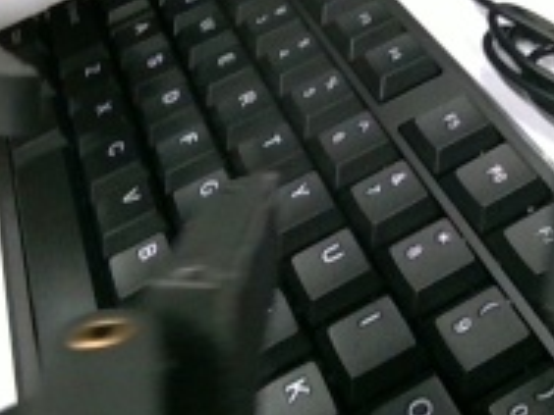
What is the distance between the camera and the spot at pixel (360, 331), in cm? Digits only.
13

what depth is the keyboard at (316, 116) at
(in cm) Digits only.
16

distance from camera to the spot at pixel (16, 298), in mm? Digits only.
164

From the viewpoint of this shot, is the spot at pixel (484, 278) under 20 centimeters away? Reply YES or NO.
YES

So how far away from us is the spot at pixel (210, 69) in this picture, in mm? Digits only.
186

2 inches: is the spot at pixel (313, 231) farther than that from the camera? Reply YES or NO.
YES

